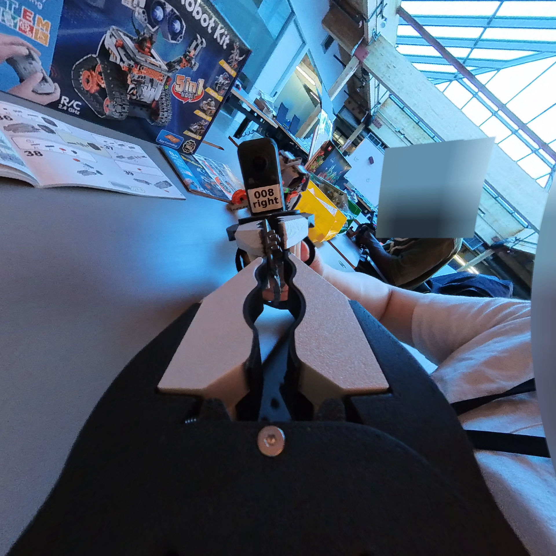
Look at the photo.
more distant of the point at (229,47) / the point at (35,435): the point at (229,47)
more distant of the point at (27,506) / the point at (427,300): the point at (427,300)
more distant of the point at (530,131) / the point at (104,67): the point at (530,131)
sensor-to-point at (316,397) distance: 7.0 cm
